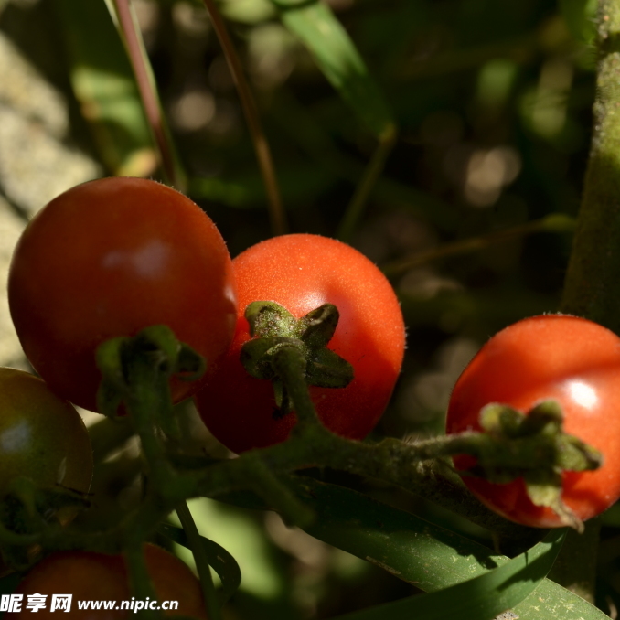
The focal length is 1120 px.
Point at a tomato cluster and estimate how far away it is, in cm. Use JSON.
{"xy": [206, 309], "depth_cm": 12.8}
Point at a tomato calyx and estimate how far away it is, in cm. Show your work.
Pixel: (535, 451)
Edge pixels: (481, 417), (582, 521)
Span in pixels = √((582 − 481)² + (521 − 417)²) = 145 px
Real span ≈ 1.5 cm
Depth = focal length × real span / span in pixels = 1120 × 1.5 / 145 = 11.6 cm
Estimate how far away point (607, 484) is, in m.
0.124
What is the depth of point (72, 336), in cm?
12.4
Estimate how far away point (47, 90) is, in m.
0.221
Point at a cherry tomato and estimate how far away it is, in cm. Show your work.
Pixel: (116, 279)
Edge pixels: (12, 315), (225, 245)
Span in pixels = √((225 − 12)² + (315 − 245)²) = 224 px
Real span ≈ 2.5 cm
Depth = focal length × real span / span in pixels = 1120 × 2.5 / 224 = 12.5 cm
